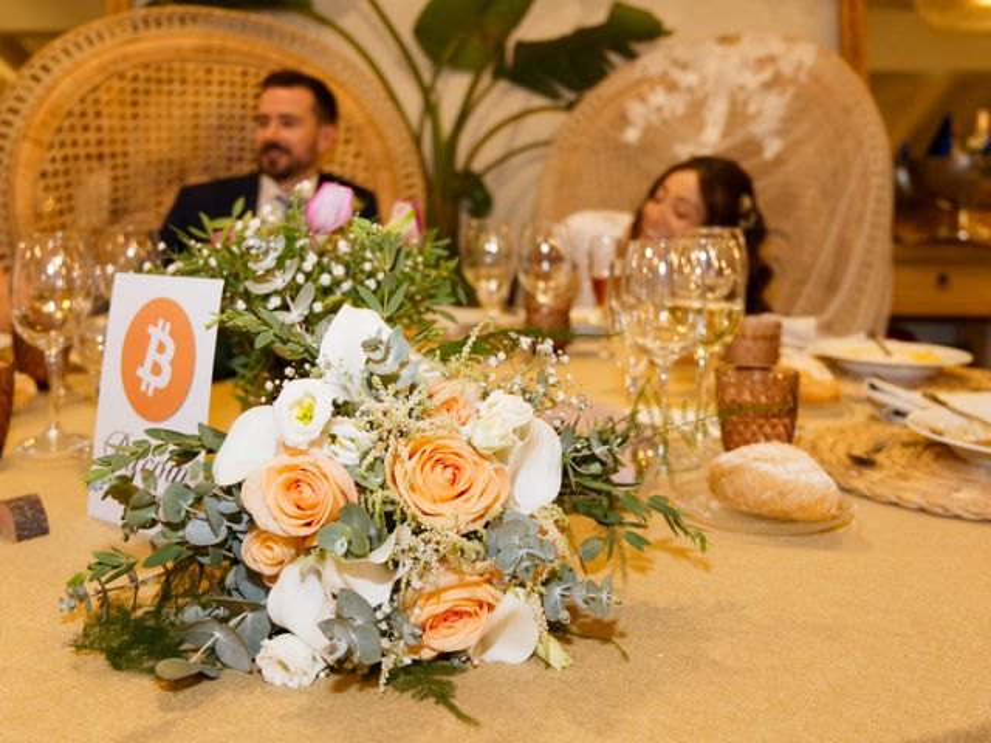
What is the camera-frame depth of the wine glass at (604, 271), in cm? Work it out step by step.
Edge pixels: (612, 235), (595, 306)
Real span parallel to the image plane ≈ 13.5 cm
Apparent span = sqrt((612 - 595)^2 + (306 - 235)^2) = 73 px
Focal length ≈ 1150 px
Depth = focal length * real span / apparent span = 1150 * 13.5 / 73 = 212.7 cm
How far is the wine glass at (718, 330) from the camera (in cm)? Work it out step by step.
Edge pixels: (700, 228), (709, 435)
Real span parallel to the image plane ≈ 23.6 cm
Apparent span = sqrt((709 - 700)^2 + (435 - 228)^2) = 207 px
Depth = focal length * real span / apparent span = 1150 * 23.6 / 207 = 131.1 cm
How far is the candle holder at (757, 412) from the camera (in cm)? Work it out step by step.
Edge pixels: (729, 365), (729, 450)
Real span parallel to the image plane ≈ 9.0 cm
Apparent span = 450 - 365 = 85 px
Depth = focal length * real span / apparent span = 1150 * 9.0 / 85 = 121.8 cm
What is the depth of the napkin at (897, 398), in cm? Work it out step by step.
Edge pixels: (864, 383), (931, 404)
Real span parallel to the image plane ≈ 8.6 cm
Apparent span = sqrt((931 - 864)^2 + (404 - 383)^2) = 70 px
Depth = focal length * real span / apparent span = 1150 * 8.6 / 70 = 141.3 cm
